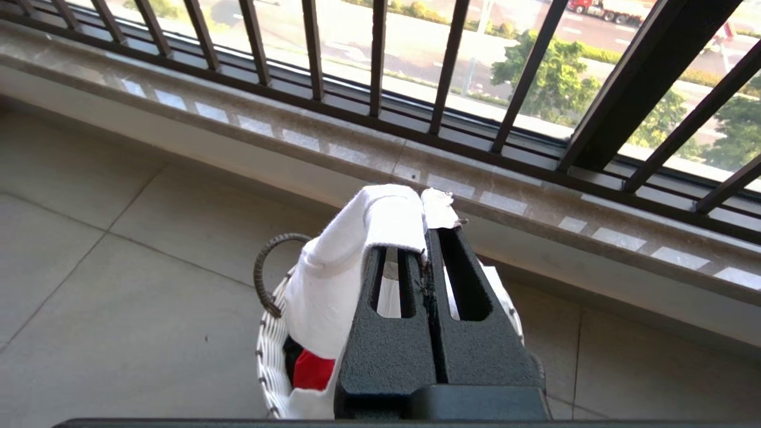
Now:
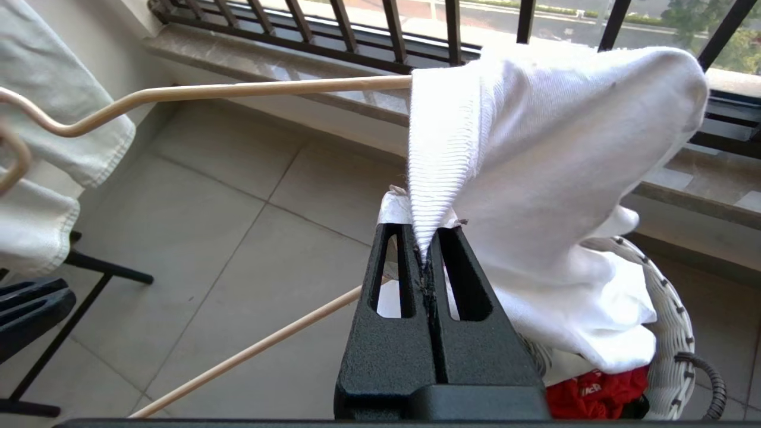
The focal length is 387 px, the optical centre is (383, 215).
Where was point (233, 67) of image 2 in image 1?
[71, 74]
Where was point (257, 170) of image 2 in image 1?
[97, 195]
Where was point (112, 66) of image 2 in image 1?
out of view
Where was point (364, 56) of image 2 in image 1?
[227, 76]
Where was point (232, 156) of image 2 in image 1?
[65, 179]
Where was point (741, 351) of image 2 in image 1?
[566, 356]
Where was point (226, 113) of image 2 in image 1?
[63, 130]
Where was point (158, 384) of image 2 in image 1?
out of view
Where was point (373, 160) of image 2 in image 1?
[238, 188]
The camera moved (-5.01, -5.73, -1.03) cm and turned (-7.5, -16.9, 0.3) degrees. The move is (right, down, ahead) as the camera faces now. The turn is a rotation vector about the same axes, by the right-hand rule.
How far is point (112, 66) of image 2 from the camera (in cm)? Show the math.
Match in image 1: out of view, so can't triangulate
Estimated depth ≈ 123.5 cm
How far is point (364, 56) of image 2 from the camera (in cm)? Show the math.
Match in image 1: (227, 76)
Lens distortion: small
Corrected for the turn = (227, 76) rotated by (7.5, 16.9, -0.3) degrees = (343, 29)
Shift in y = 29 - 56 = -27 px
Pixels from centre = 29 - 215 = -186 px
Depth = (focal length * move down - pixels from centre * move ahead) / shift = (387 * (-5.73) - (-186) * (-1.03)) / (-27) = (-2217.51 - 191.58) / (-27) = -2409.09 / (-27) = 89.2 cm
